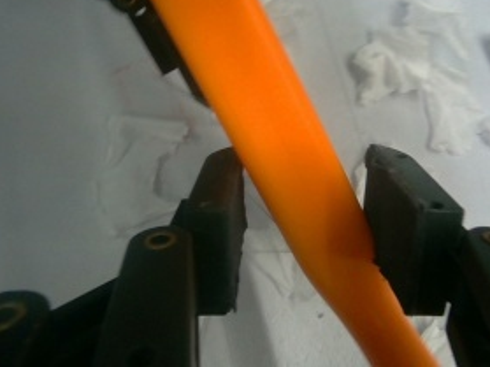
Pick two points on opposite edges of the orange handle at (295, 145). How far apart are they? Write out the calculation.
Real size ≈ 1.9 cm
Endpoints: (249, 171), (323, 130)
Size in pixels = √((323 - 249)² + (171 - 130)²) = 85 px
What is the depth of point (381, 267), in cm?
8.9
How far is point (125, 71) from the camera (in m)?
0.191
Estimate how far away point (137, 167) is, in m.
0.181
